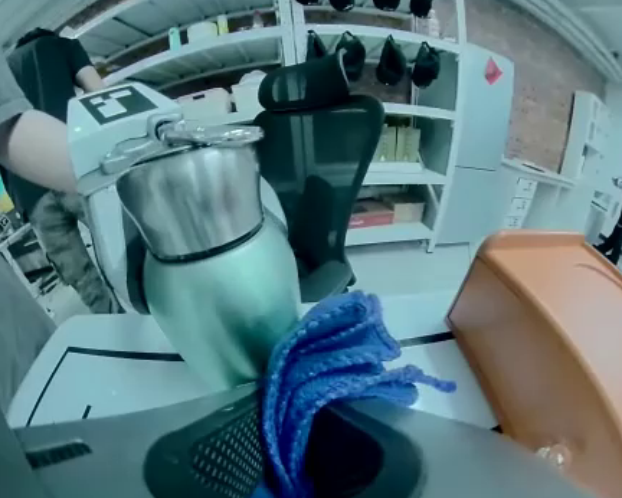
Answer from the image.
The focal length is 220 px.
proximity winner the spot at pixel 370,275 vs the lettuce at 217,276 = not in the image
camera-to-bottle at 208,279 distance (centimeters) = 8.4
Euclidean the spot at pixel 425,239–the spot at pixel 438,239 (centimeters) = 10.9
